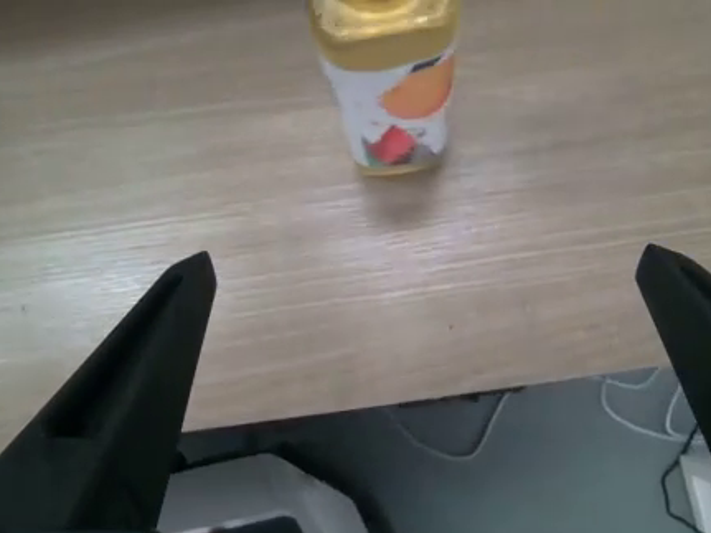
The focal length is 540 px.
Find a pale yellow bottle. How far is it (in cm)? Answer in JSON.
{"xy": [386, 38], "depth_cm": 21.2}
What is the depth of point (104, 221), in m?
0.354
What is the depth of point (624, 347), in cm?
32.4
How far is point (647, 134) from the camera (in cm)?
34.1
